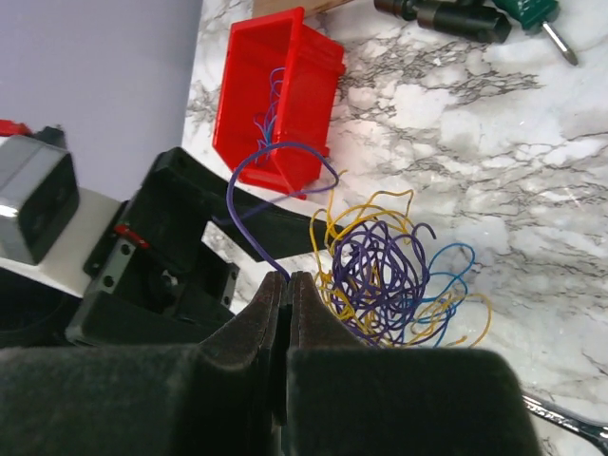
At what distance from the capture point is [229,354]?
69 millimetres

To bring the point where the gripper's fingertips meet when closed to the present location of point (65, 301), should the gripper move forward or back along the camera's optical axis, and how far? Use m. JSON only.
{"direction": "forward", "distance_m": 0.070}

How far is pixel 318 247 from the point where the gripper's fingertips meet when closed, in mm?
97

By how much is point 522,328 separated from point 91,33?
697 mm

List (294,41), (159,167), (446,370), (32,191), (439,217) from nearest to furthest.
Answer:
1. (446,370)
2. (32,191)
3. (159,167)
4. (439,217)
5. (294,41)

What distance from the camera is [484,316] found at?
0.973ft

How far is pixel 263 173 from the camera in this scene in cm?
43.3

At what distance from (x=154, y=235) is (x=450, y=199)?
0.783 feet

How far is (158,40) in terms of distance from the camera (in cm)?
64.6

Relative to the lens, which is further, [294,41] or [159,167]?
[294,41]

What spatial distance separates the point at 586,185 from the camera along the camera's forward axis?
25.2 cm

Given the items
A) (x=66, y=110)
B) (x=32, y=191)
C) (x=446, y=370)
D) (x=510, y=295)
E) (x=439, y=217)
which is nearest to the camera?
(x=446, y=370)

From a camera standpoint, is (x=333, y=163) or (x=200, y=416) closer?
(x=200, y=416)

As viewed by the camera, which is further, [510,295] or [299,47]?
[299,47]

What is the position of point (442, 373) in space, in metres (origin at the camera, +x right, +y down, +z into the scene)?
(0.012, 0.012, 0.032)

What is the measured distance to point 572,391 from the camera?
25.5cm

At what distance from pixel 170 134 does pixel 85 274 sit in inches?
22.72

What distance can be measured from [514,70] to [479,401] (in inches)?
12.81

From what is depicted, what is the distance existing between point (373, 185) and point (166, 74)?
497 mm

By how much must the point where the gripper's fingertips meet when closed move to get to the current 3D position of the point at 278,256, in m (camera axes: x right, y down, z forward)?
(-0.013, -0.002, 0.110)

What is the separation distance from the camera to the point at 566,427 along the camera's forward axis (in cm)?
25.5

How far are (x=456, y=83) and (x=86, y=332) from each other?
322mm

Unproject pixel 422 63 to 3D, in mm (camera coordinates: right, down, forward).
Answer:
(106, -153, 340)

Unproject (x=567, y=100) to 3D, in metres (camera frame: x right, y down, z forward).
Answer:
(0.185, -0.092, 0.261)

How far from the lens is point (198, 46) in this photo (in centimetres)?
62.8

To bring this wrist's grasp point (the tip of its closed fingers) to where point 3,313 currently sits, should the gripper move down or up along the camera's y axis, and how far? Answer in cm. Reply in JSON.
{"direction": "down", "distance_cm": 2.4}

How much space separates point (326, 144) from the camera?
1.378 ft
